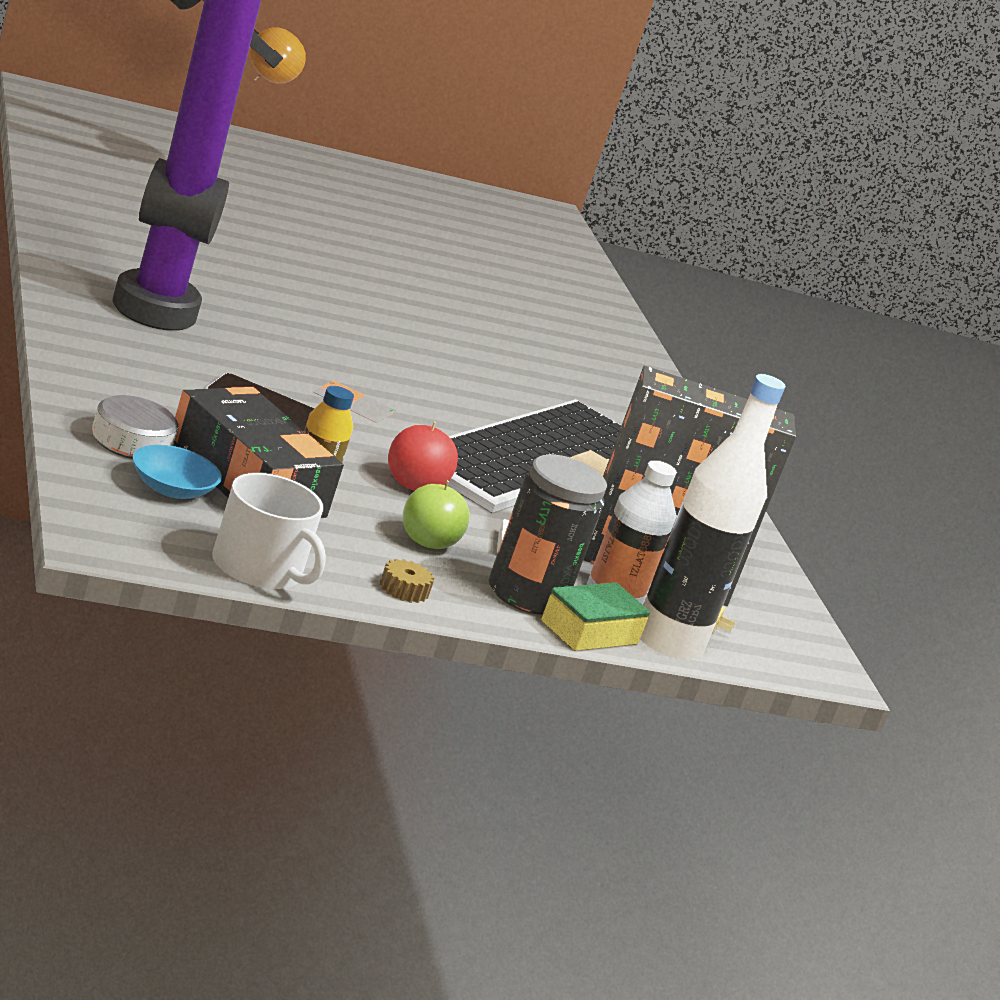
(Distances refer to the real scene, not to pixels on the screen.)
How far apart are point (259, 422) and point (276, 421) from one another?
0.073ft

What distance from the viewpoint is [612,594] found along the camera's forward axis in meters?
2.463

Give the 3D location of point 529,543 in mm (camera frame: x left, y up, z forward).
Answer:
(-29, -43, 2425)

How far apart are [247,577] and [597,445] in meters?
0.657

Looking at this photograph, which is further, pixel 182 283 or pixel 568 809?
pixel 568 809

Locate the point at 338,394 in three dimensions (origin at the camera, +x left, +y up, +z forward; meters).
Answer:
(0.167, 0.109, 2.512)

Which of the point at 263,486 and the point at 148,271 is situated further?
the point at 148,271

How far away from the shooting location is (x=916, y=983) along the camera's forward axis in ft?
11.183

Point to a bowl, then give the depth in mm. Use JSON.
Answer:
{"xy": [176, 471], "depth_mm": 2481}

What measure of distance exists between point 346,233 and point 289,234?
102mm

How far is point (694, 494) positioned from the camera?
7.929 feet

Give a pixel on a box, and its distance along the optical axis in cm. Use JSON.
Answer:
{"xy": [253, 440], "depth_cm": 246.5}

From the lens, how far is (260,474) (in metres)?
2.369

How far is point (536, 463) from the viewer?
2.426 metres

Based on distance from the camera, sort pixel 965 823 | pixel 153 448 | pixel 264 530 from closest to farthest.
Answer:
1. pixel 264 530
2. pixel 153 448
3. pixel 965 823

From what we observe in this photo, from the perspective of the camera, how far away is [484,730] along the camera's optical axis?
366.0 centimetres

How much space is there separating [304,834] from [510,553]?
0.952 metres

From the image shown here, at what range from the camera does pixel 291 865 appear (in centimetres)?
319.1

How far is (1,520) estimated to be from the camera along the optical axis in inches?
148.52
